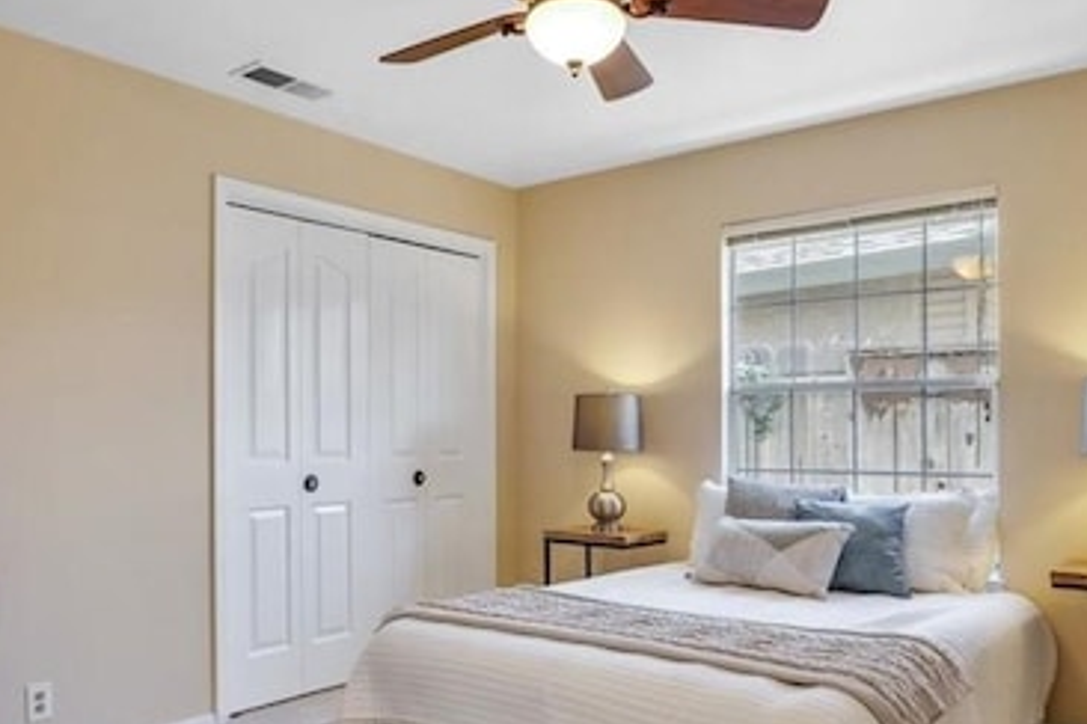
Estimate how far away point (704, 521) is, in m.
3.982
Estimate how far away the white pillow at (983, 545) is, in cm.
350.0
